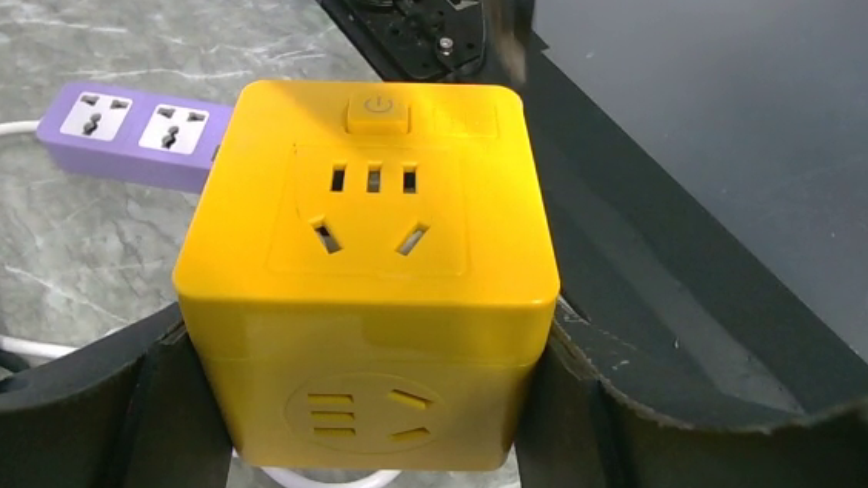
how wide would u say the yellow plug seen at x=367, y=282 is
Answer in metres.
0.057 m

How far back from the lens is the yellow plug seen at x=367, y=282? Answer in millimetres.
89 mm

